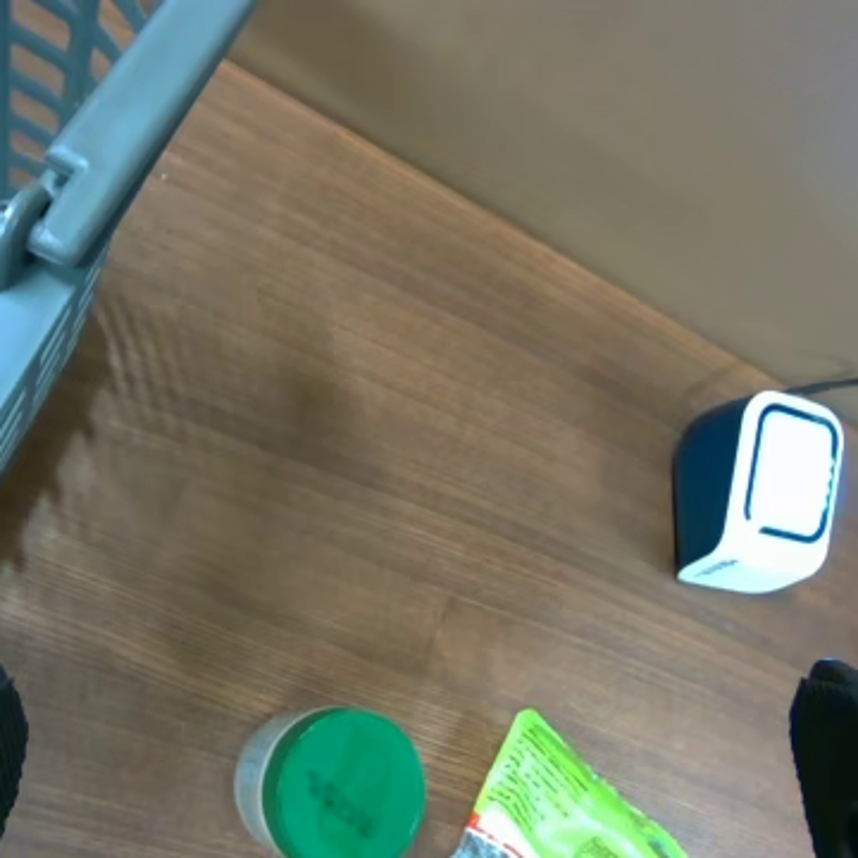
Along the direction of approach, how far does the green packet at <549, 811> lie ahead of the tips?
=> around 21.1 cm
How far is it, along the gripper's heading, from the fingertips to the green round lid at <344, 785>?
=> around 15.2 cm
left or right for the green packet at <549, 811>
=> right
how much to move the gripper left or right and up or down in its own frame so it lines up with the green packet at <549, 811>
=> 7.5 cm right / 29.4 cm down
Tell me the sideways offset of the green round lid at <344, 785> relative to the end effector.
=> 2.7 cm left
